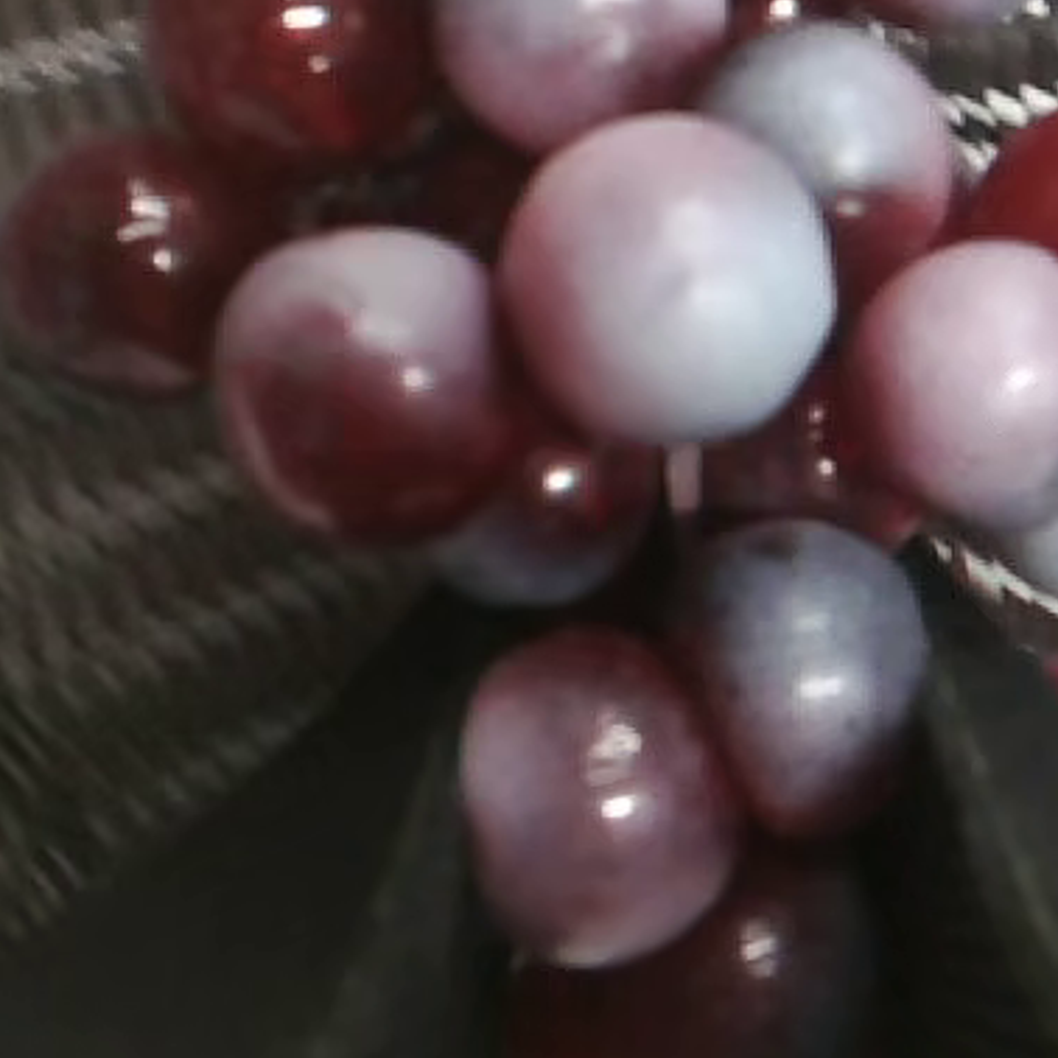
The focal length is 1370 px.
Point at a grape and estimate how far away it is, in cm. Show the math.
Pixel: (678, 286)
Endpoints: (516, 336), (821, 225)
Apparent span = sqrt((821 - 516)**2 + (336 - 225)**2) = 325 px
Real span ~ 1.9 cm
Distance = focal length * real span / apparent span = 1370 * 1.9 / 325 = 8.0 cm
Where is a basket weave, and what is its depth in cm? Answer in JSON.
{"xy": [4, 569], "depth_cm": 19.6}
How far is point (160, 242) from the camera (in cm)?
9.2
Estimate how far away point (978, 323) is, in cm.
8.4
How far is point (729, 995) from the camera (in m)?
0.086
